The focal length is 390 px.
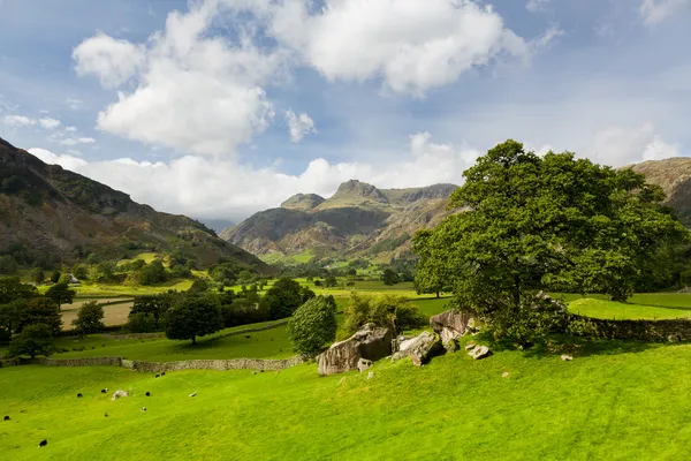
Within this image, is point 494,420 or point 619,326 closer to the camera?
point 494,420

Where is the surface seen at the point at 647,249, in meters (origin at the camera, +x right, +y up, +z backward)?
(31.60, -1.99, -41.09)

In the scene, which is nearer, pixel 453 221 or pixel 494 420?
pixel 494 420

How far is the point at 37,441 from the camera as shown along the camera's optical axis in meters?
41.8

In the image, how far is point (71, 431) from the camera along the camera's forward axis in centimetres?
4400

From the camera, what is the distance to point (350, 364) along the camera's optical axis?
45562 mm

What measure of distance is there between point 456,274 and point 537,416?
1324 cm

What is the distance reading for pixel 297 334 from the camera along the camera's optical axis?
61.7 metres

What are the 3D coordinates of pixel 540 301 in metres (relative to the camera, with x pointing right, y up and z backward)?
(16.37, -5.94, -32.97)

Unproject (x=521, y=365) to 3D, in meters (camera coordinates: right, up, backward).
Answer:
(13.63, -10.50, -30.52)

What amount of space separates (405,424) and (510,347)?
40.7 ft

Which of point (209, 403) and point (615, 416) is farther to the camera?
point (209, 403)

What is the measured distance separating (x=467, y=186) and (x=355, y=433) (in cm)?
2317

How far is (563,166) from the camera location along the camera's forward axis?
1344 inches

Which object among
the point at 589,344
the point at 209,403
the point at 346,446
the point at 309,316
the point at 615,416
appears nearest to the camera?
the point at 615,416

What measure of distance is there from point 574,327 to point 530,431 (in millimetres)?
13718

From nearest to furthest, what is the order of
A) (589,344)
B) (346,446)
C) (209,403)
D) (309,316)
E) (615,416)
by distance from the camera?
(615,416) < (346,446) < (589,344) < (209,403) < (309,316)

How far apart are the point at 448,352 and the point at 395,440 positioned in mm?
13215

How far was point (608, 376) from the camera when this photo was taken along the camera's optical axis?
26000 millimetres

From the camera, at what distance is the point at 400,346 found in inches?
1684

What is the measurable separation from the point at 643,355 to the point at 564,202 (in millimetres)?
12561

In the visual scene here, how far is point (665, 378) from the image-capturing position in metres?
24.1

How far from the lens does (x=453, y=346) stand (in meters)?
36.7
